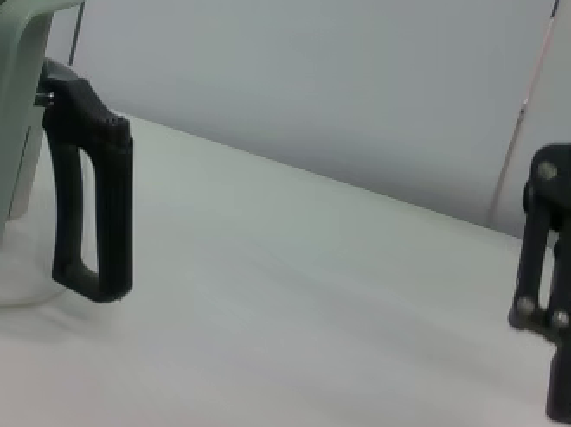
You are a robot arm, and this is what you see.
**Question:** Tell me the distance from the viewpoint to the black handle near (80, 123).
(A) 244mm
(B) 501mm
(C) 119mm
**Answer:** (B) 501mm

**Question:** real length of the black handle near (80, 123)?
(A) 111mm
(B) 54mm
**Answer:** (A) 111mm

